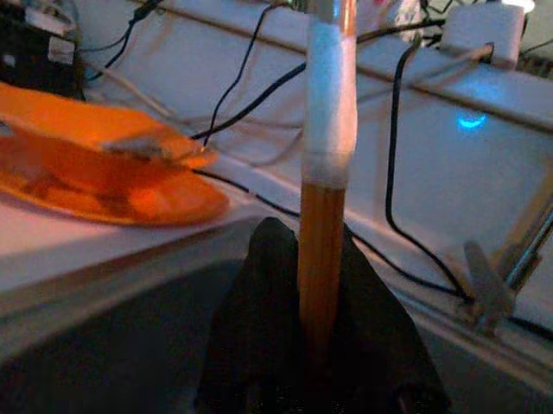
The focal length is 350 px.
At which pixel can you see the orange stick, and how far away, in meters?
(324,216), 0.059 meters

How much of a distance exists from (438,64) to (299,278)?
14.17 inches

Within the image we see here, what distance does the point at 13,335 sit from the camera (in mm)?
161

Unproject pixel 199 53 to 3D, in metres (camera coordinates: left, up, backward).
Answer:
(0.105, 0.211, -0.479)

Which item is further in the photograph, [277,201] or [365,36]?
[277,201]

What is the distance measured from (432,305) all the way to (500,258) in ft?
0.269

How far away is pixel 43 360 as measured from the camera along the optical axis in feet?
0.558

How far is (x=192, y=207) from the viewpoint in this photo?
0.330 meters

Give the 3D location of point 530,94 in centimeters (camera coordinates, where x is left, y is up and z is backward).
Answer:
(-24.1, 10.4, -32.3)

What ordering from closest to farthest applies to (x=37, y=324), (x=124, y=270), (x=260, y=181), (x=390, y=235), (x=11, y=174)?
(x=37, y=324)
(x=124, y=270)
(x=11, y=174)
(x=390, y=235)
(x=260, y=181)

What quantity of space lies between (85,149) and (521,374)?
1.288ft

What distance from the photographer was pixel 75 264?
8.71 inches

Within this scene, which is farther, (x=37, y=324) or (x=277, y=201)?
(x=277, y=201)

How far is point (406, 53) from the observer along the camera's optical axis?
0.320 meters

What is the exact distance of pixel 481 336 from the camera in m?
0.317

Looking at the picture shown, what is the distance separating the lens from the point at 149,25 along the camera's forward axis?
1.688 ft

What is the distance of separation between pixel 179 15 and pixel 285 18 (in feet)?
0.579

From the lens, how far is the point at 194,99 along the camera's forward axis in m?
0.488
